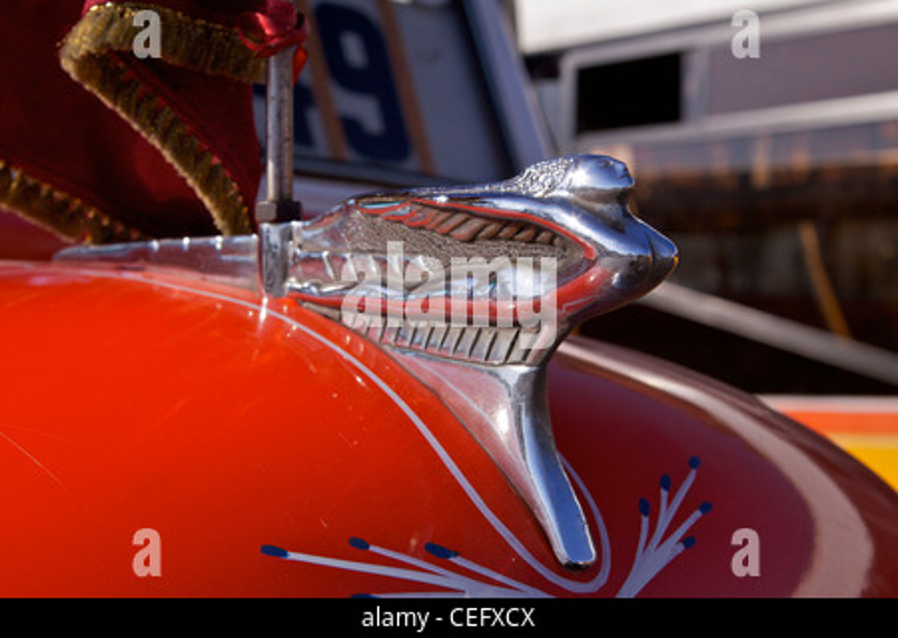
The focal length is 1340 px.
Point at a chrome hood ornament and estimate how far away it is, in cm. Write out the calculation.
Position in the image: (459, 294)
Edge pixels: (64, 252), (633, 300)
Apparent size = √((633 − 64)² + (300 − 252)²) = 571 px
Real size ≈ 27.9 cm
Distance from the camera = focal length × real size ÷ apparent size = 1340 × 27.9 ÷ 571 = 65.5 cm
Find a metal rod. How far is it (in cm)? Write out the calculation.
Position in the image: (280, 142)
Edge pixels: (278, 220), (284, 50)
Apparent size = √((284 − 278)² + (220 − 50)²) = 170 px
Real size ≈ 9.7 cm
Distance from the camera = focal length × real size ÷ apparent size = 1340 × 9.7 ÷ 170 = 76.5 cm
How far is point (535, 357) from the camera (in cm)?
65.1
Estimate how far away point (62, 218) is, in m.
0.954
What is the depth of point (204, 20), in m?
0.786
